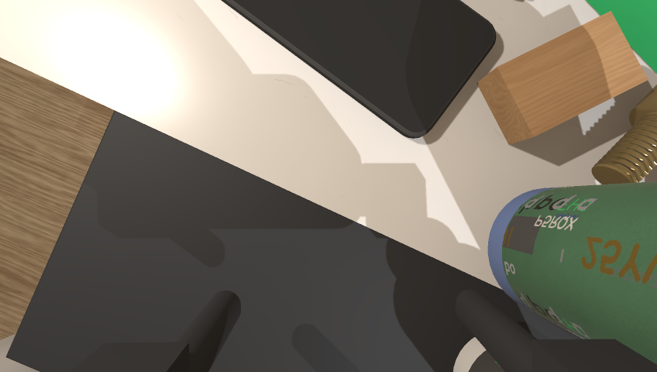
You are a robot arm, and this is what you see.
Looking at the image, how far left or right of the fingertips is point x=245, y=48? 5.5 cm left
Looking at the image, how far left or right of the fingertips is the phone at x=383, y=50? 2.1 cm right
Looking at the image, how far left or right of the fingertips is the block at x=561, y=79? 10.6 cm right
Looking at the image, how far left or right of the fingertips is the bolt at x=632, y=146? 14.2 cm right
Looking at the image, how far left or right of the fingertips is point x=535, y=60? 9.4 cm right
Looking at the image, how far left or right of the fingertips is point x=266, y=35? 4.4 cm left
